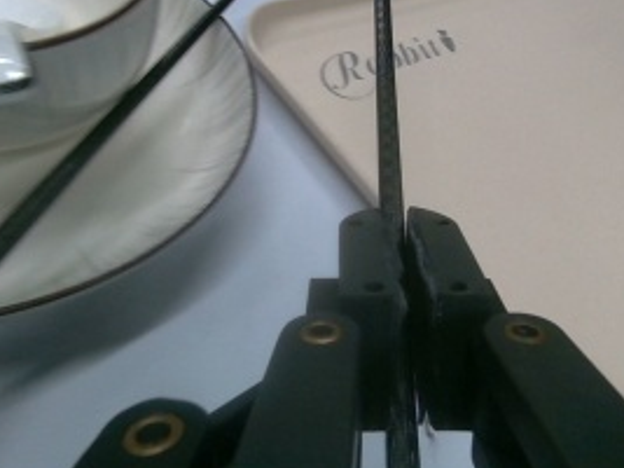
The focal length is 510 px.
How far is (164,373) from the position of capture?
0.162 meters

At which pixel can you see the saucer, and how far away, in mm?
[190, 174], 189 mm

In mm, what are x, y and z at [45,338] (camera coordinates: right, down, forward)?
(-81, 32, 160)

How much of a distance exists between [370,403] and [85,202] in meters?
0.140

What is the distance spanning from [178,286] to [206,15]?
109 millimetres

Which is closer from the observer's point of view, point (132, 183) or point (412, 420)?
point (412, 420)

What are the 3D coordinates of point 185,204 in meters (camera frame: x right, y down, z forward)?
(-0.042, -0.010, 0.174)

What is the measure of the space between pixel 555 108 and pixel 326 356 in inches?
10.63

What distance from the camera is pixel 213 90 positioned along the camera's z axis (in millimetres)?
208

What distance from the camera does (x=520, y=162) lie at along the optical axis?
0.250m

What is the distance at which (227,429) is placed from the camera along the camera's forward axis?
0.064m

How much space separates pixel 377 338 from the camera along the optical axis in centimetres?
7.8

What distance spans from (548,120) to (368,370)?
247mm

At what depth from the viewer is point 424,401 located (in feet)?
0.270

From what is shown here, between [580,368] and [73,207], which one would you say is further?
[73,207]

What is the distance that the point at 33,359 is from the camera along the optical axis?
0.513 ft

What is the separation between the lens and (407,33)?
28.6cm

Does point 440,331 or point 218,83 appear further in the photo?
point 218,83
